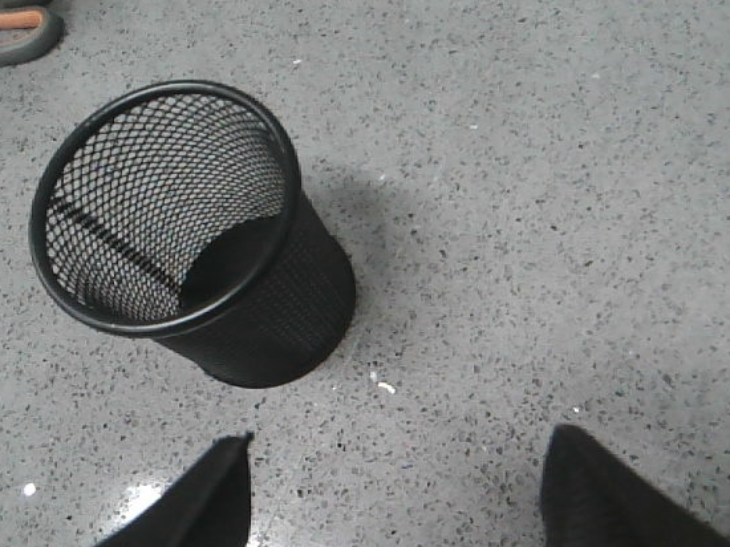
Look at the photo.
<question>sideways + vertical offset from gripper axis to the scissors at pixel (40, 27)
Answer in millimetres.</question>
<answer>Left: 197 millimetres, then up: 86 millimetres</answer>
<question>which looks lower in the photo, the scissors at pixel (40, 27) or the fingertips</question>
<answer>The fingertips</answer>
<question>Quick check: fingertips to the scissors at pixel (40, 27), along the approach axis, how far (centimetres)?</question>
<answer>Roughly 30 centimetres</answer>
